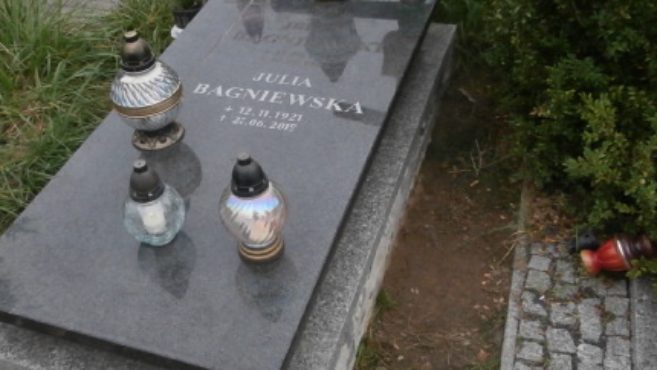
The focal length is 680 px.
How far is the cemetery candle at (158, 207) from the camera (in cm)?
167.7
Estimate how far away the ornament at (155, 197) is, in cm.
167.7
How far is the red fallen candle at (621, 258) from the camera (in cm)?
189.5
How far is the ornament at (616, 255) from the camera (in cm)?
189.5
